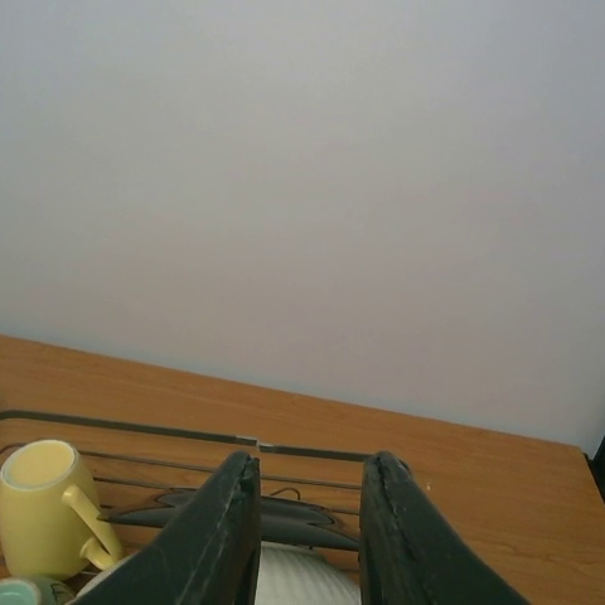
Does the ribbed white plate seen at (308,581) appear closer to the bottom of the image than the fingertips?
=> Yes.
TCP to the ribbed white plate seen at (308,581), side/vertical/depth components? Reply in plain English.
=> To get to the ribbed white plate: 0.2 centimetres left, 20.3 centimetres down and 10.6 centimetres forward.
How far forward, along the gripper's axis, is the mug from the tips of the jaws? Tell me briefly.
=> Approximately 19.2 centimetres.
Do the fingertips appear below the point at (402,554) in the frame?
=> No.
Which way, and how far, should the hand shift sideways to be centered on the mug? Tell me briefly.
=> 21.1 centimetres left, approximately.
